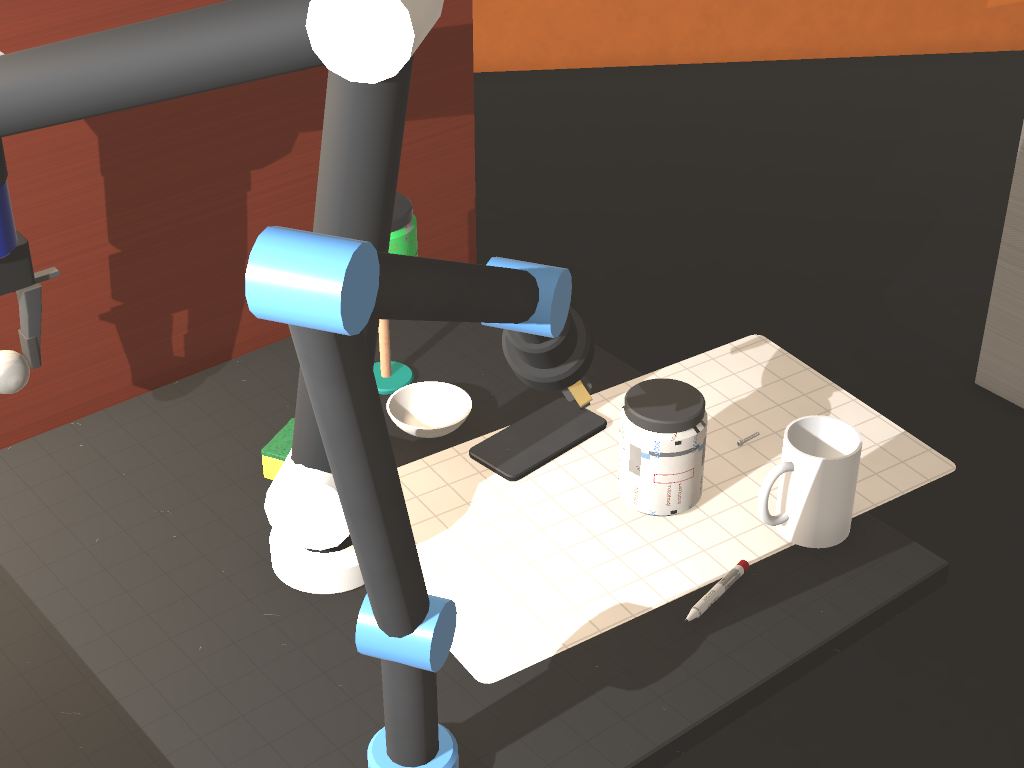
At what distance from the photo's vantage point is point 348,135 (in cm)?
130.2

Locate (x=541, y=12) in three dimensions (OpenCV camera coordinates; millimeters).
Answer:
(80, -1014, 4412)

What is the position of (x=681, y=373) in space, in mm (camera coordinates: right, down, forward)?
(197, -12, 1882)

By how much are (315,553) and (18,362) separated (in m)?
0.338

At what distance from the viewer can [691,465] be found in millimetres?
1625

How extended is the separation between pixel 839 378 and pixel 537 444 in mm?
1567

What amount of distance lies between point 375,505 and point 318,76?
32.63 inches

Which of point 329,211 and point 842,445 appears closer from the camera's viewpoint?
point 329,211

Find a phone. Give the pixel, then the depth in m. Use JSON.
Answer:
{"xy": [537, 439], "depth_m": 1.757}

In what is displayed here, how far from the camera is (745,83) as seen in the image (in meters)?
4.420

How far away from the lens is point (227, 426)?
5.884ft

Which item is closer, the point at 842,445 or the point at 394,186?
the point at 394,186

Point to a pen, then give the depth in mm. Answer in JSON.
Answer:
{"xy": [717, 590], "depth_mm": 1544}

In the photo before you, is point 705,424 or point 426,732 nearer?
point 426,732

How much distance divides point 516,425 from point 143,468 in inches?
15.92

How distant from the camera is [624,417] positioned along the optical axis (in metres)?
1.626

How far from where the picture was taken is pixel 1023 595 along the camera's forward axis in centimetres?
264.4

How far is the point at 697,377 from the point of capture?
6.150ft

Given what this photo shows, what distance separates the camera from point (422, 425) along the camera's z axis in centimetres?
178.7
